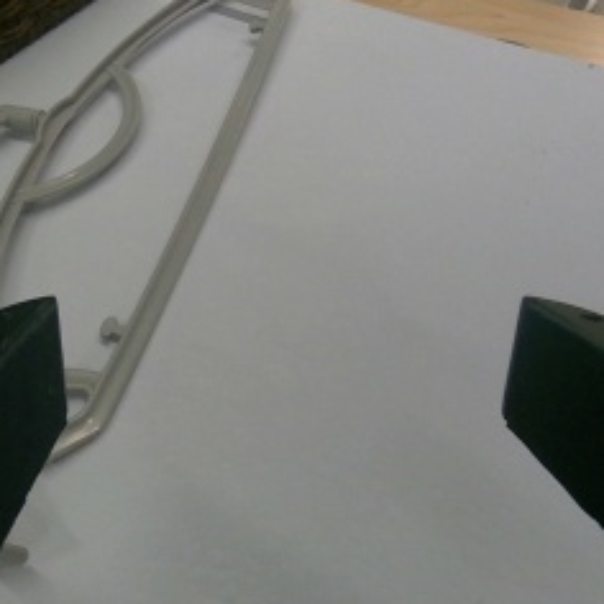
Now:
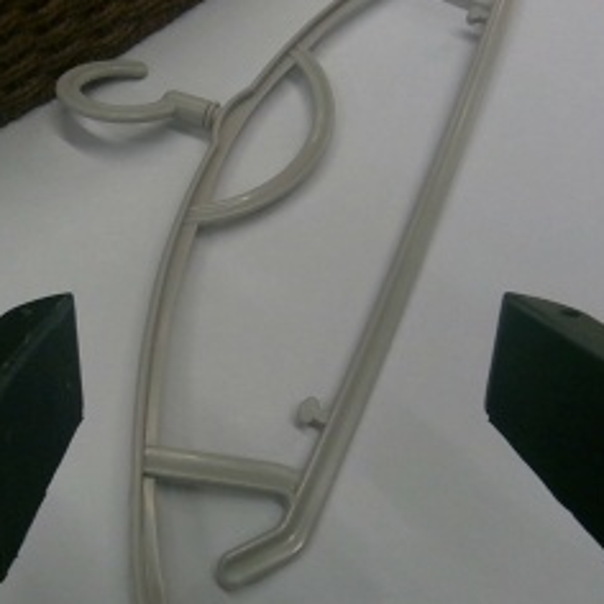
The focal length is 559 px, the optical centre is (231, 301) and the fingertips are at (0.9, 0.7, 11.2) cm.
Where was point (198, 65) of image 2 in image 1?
[31, 86]
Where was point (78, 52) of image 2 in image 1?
out of view
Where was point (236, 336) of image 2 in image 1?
[53, 283]
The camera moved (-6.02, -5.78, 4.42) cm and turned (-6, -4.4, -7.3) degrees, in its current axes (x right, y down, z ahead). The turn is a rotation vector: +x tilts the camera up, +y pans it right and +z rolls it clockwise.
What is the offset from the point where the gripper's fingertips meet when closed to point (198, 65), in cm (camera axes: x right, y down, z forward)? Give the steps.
In image 1: (31, 86)
Lens distortion: small
With the camera's turn undone = (31, 86) rotated by (6, 4.4, 7.3) degrees = (103, 0)
Shift in x = 103 − 198 = -95 px
Pixels from centre = 103 − 231 = -128 px
Depth = (focal length × move right − pixels from centre × move ahead) ÷ shift = (559 × (-6.02) − (-128) × 4.42) ÷ (-95) = (-3365.18 − (-565.76)) ÷ (-95) = -2799.42 ÷ (-95) = 29.5 cm
Right of the camera = (x − centre x) × depth ÷ focal length = (198 − 231) × 29.5 ÷ 559 = -1.7 cm
Down from the camera = (y − centre y) × depth ÷ focal length = (65 − 301) × 29.5 ÷ 559 = -12.5 cm
From the fingertips = (right, down, depth) − fingertips = (-1.7, -12.5, 29.5) − (0.9, 0.7, 11.2) = (-2.6, -13.2, 18.3) cm
Between the fingers? no
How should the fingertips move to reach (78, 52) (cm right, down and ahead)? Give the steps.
In image 1: out of view, so can't triangulate
Estimated depth ≈ 27.8 cm
Right of the camera = (x − centre x) × depth ÷ focal length = (78 − 231) × 27.8 ÷ 559 = -7.6 cm
Down from the camera = (y − centre y) × depth ÷ focal length = (52 − 301) × 27.8 ÷ 559 = -12.4 cm
From the fingertips = (right, down, depth) − fingertips = (-7.6, -12.4, 27.8) − (0.9, 0.7, 11.2) = (-8.5, -13.1, 16.6) cm
Between the fingers? no
